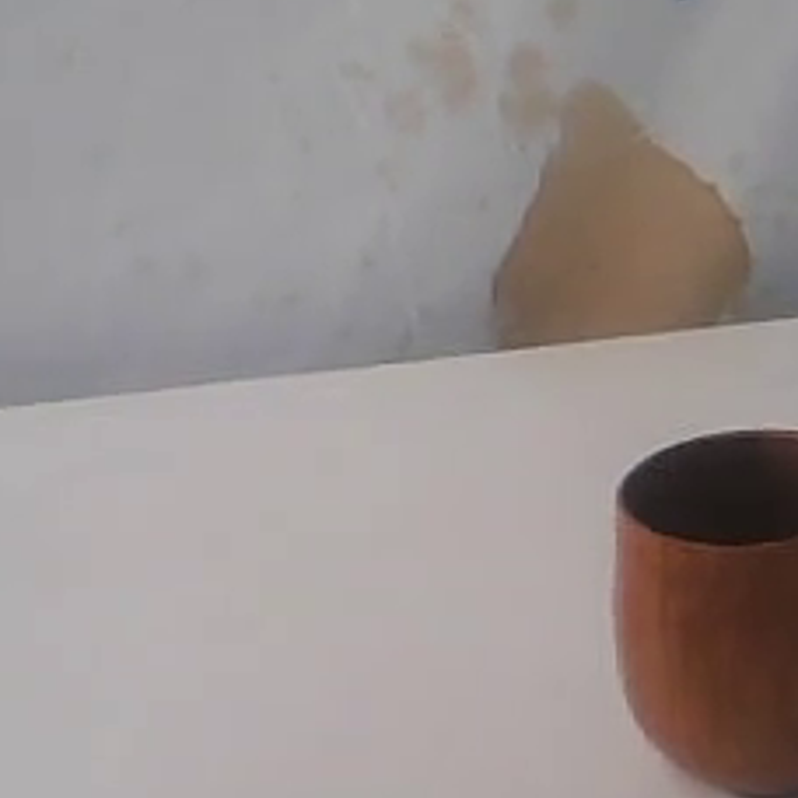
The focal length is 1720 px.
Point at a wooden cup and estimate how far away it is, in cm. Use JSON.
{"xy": [764, 610], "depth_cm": 40.7}
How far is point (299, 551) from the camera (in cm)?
59.9
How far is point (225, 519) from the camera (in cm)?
63.1
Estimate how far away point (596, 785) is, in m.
0.454
